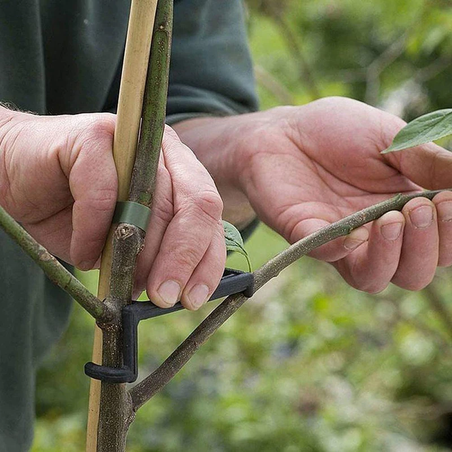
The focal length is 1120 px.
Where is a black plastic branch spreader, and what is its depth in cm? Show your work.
Location: (152, 311)
Endpoints: (86, 373), (251, 273)
Apparent size = sqrt((251 - 86)^2 + (373 - 273)^2) = 193 px
Physical size ≈ 8.5 cm
Distance = focal length * physical size / apparent size = 1120 * 8.5 / 193 = 49.3 cm
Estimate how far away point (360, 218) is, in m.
0.61
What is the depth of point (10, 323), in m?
0.80
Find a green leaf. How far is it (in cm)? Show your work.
Location: (235, 241)
Endpoints: (223, 220), (251, 270)
Apparent size = sqrt((251 - 223)^2 + (270 - 220)^2) = 57 px
Physical size ≈ 2.9 cm
Distance = focal length * physical size / apparent size = 1120 * 2.9 / 57 = 57.0 cm
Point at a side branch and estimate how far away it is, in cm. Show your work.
Location: (260, 280)
Endpoints: (131, 391), (439, 190)
Apparent size = sqrt((439 - 131)^2 + (391 - 190)^2) = 368 px
Physical size ≈ 17.8 cm
Distance = focal length * physical size / apparent size = 1120 * 17.8 / 368 = 54.2 cm
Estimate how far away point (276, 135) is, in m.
0.81
